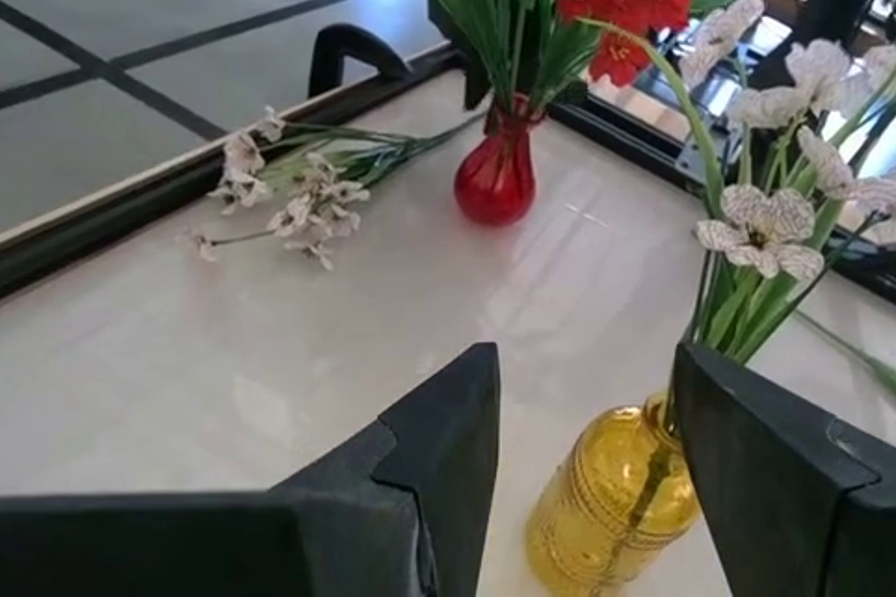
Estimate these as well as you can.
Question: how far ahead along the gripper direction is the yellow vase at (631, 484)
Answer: approximately 4.7 in

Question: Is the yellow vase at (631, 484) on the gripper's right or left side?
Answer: right

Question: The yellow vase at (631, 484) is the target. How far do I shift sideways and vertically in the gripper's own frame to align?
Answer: right: 1.3 in and down: 4.9 in

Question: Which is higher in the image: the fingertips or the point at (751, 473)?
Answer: the fingertips

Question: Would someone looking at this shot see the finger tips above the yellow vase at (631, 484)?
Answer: yes

